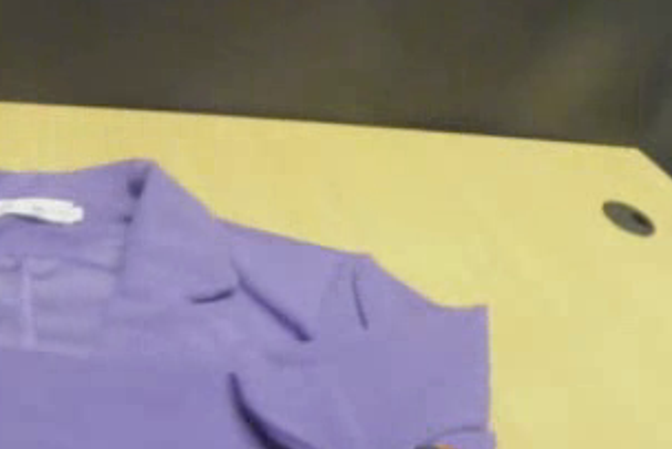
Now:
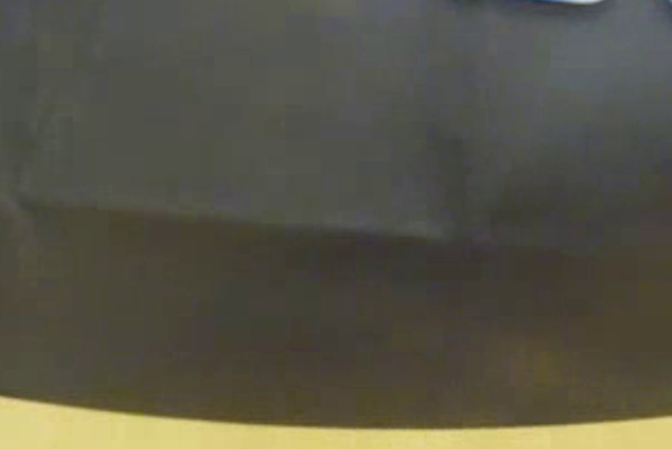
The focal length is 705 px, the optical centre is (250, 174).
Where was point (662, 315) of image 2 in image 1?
[279, 3]
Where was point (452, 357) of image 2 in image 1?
[59, 32]
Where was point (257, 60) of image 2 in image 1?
out of view
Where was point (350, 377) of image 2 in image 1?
out of view
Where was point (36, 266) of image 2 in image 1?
out of view
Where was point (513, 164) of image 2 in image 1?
out of view
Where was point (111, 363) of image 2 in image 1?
out of view
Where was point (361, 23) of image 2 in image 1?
out of view
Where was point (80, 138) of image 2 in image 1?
out of view
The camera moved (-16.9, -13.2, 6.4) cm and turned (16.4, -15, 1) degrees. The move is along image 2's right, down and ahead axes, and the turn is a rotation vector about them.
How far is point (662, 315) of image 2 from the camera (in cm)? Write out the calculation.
Match in image 1: (279, 3)
Lens distortion: too large to triangulate
Estimated depth ≈ 51.1 cm
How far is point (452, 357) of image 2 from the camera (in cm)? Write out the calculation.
Match in image 1: (59, 32)
Lens distortion: too large to triangulate
Estimated depth ≈ 54.1 cm
